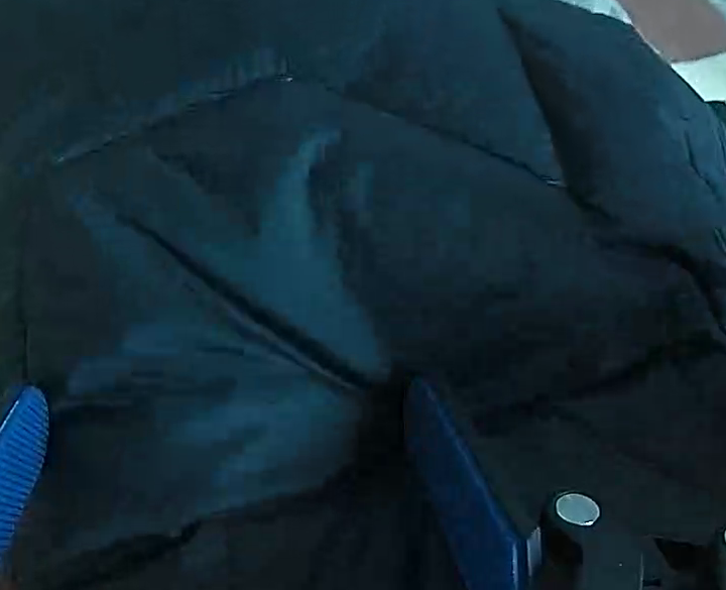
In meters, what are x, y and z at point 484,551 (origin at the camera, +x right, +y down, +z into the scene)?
(0.018, 0.036, 0.082)

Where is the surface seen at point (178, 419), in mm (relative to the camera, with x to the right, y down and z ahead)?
(-32, 23, 107)

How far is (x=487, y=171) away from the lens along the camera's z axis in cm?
12.5

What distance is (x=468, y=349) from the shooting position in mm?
125

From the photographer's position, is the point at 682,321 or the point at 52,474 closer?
the point at 52,474

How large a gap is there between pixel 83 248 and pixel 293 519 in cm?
6.4

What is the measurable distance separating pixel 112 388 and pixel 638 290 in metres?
0.110

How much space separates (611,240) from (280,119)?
2.92 inches

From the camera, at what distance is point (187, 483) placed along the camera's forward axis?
0.346 ft

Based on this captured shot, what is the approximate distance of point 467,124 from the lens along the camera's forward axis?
12.7 centimetres

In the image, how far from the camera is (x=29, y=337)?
10.8 centimetres

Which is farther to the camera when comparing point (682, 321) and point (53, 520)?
point (682, 321)

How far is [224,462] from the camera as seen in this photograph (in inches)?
4.25

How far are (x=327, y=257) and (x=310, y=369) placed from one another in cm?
2.1

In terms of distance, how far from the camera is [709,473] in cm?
12.0

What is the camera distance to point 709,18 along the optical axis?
1.106 feet

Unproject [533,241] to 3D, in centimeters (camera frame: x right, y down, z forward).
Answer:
(3.5, -1.0, 12.4)

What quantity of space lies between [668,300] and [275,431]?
9.0cm

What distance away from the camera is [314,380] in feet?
0.384

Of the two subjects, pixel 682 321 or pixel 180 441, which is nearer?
pixel 180 441

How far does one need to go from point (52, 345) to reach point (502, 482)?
3.24 inches
